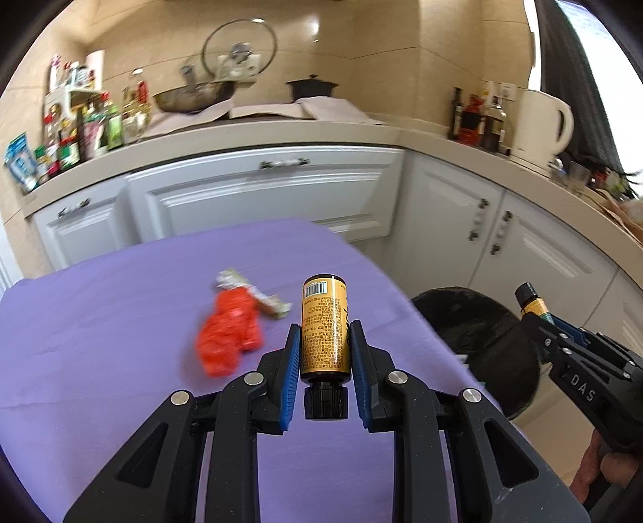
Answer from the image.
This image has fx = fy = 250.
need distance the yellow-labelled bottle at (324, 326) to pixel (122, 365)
Around 22.7 centimeters.
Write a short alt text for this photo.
Gripper holding an upside-down bottle over a purple table in a kitchen.
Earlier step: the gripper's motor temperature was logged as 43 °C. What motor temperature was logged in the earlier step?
43 °C
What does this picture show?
A black gripper holds a small bottle upside down above a purple-covered table in a kitchen with pale cabinets, while part of a second gripper is visible on the right.
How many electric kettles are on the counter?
One kettle
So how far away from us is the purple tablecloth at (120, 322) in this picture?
Around 21.5 centimeters.
